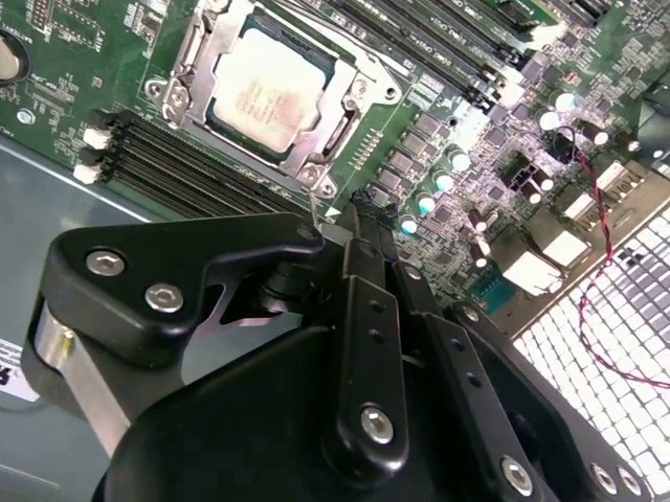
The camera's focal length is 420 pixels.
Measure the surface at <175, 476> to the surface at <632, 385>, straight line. 0.160 m
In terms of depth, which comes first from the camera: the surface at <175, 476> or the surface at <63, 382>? The surface at <175, 476>
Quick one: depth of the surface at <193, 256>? 0.084 m
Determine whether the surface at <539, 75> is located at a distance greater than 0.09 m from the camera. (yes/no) Yes
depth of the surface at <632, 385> 0.146 m
